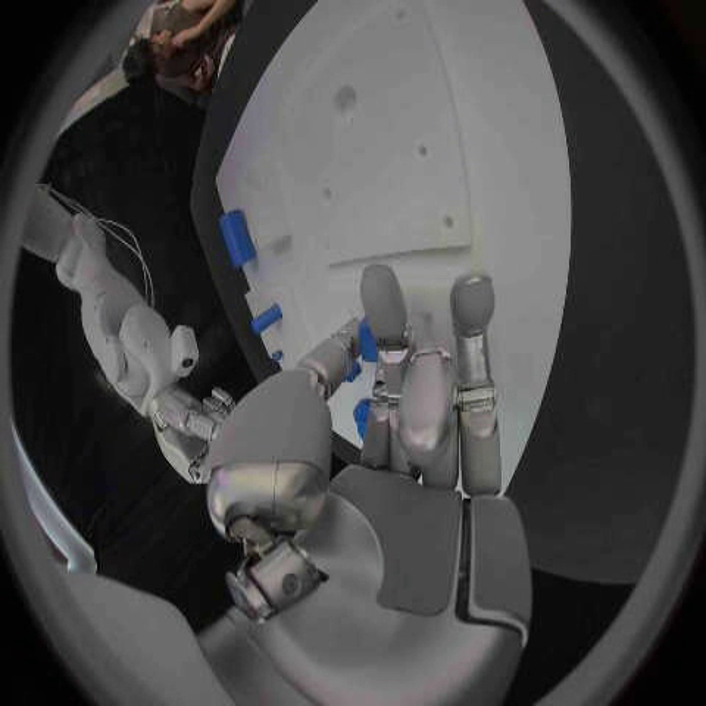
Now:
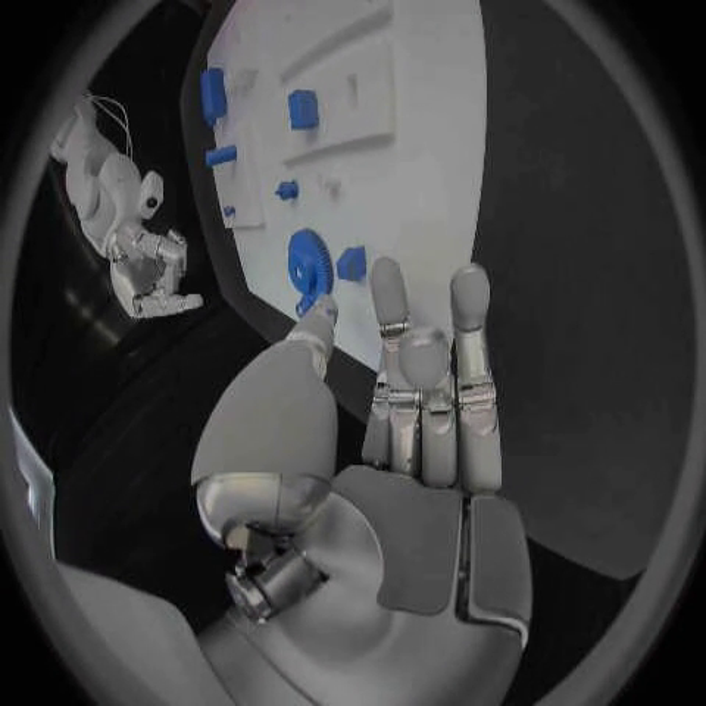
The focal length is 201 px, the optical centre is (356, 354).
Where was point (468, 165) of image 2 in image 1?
[533, 381]
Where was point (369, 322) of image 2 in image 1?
hidden
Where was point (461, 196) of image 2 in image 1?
[524, 404]
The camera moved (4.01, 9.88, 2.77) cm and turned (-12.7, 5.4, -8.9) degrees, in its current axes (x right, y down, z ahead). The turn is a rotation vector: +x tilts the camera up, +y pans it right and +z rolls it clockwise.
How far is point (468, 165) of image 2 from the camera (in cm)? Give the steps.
Match in image 1: (533, 381)
Lens distortion: too large to triangulate
Estimated depth ≈ 8.9 cm
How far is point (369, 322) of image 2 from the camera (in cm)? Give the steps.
Match in image 1: hidden, so can't triangulate
Estimated depth ≈ 19.6 cm
